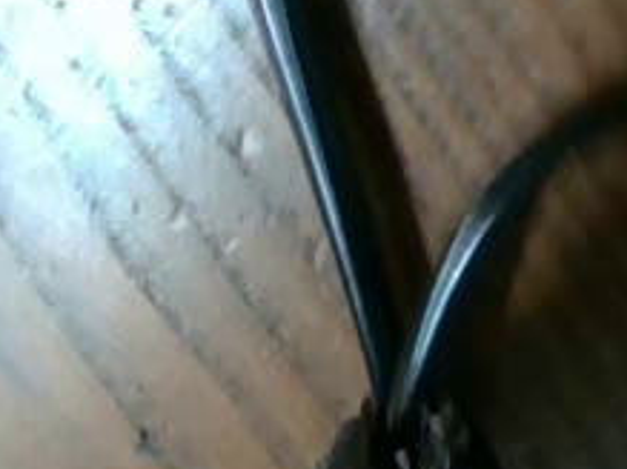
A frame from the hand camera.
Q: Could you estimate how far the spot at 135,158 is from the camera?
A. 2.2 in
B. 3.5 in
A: B
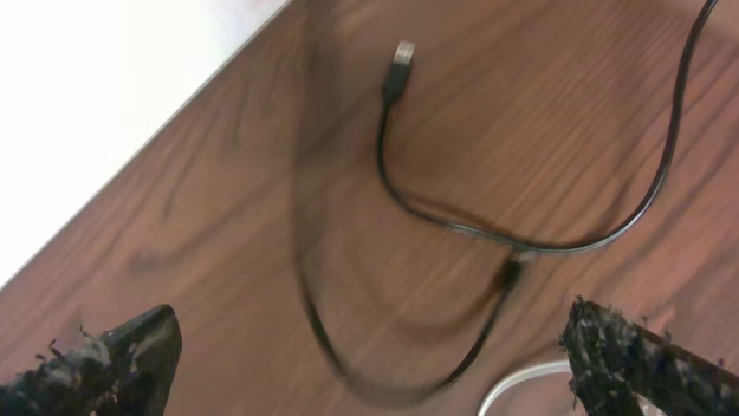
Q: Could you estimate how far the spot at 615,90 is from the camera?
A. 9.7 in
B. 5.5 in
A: A
